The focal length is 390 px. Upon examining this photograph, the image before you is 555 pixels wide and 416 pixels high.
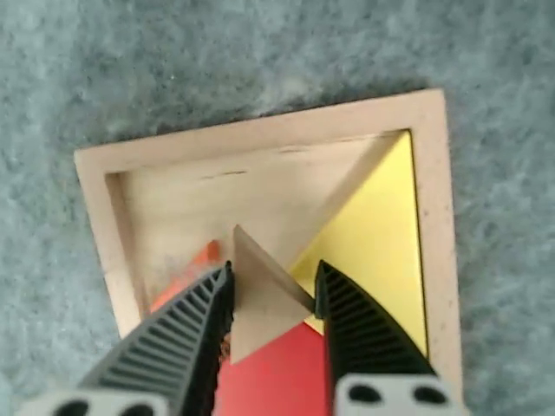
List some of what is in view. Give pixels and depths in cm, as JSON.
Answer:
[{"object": "pale tan triangle", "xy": [260, 299], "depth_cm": 11.7}]

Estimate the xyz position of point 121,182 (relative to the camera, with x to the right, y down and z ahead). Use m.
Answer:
(-0.053, -0.008, 0.142)

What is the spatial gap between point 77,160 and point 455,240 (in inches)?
5.16

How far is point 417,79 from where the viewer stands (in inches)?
4.74

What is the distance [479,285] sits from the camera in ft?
0.431

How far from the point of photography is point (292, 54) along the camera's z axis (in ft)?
0.408

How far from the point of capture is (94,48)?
0.443ft

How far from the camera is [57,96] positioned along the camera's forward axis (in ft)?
0.464

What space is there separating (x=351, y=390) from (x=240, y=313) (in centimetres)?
5.4

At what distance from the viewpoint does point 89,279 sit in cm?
15.7

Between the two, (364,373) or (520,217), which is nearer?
(364,373)

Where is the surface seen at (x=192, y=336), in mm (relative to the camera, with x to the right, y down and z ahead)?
(-17, 29, 88)

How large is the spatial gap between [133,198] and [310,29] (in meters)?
0.083

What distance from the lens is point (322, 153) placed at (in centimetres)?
12.7

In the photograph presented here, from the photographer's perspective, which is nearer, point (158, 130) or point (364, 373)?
point (364, 373)

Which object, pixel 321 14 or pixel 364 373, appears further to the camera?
pixel 321 14

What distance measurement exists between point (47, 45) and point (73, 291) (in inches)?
3.67

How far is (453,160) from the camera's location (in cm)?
12.5
